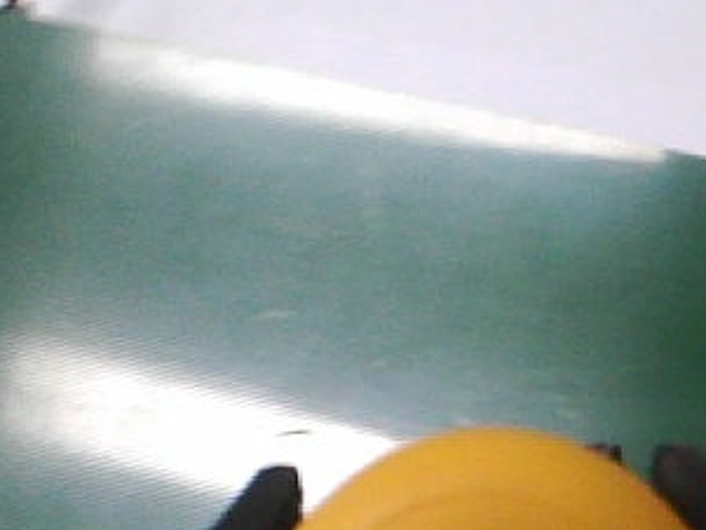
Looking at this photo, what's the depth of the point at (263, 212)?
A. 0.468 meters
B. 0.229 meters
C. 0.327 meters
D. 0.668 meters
B. 0.229 meters

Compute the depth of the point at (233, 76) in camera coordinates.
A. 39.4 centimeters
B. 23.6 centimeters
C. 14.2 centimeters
B. 23.6 centimeters

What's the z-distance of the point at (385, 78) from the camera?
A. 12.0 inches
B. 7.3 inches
A. 12.0 inches

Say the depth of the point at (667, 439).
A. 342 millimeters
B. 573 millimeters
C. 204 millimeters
C. 204 millimeters

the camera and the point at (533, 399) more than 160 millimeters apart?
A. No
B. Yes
B. Yes

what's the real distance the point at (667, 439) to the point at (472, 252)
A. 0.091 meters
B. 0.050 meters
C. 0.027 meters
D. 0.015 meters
B. 0.050 meters

